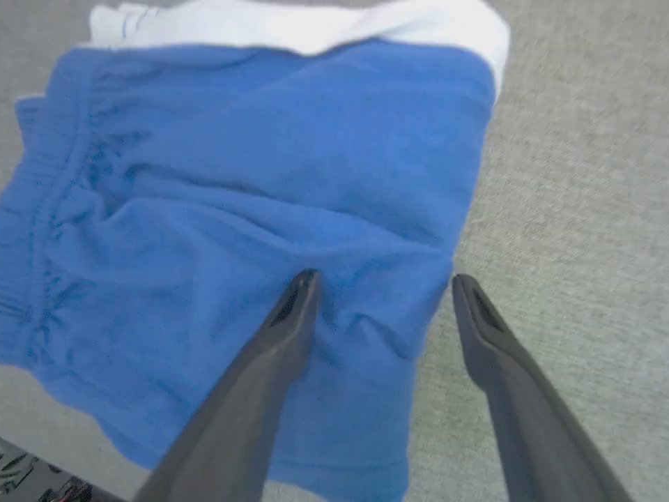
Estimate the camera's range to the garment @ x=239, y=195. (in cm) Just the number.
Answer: 12.4
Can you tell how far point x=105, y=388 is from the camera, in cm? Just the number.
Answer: 13.3
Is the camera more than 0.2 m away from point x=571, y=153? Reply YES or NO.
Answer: NO.
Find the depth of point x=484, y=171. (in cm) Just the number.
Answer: 11.8
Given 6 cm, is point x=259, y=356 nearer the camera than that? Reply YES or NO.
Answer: NO.
